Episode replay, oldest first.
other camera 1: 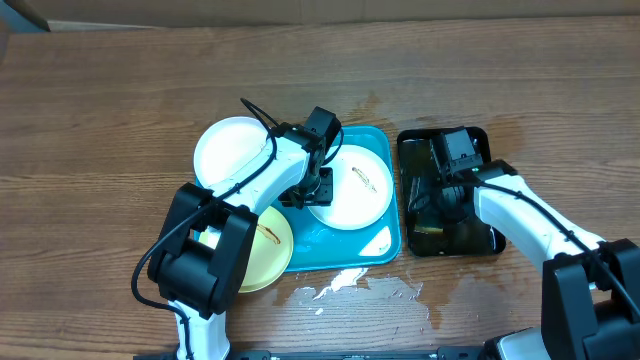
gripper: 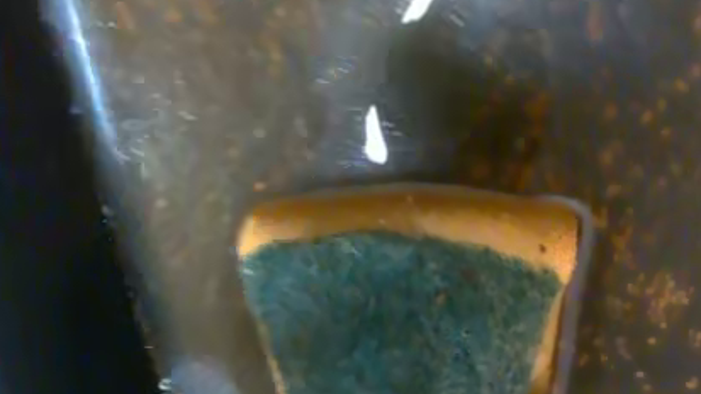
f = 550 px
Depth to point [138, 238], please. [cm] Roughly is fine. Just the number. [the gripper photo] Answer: 11
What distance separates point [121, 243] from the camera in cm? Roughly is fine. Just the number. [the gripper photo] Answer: 11
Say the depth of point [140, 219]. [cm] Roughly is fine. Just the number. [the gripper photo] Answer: 11
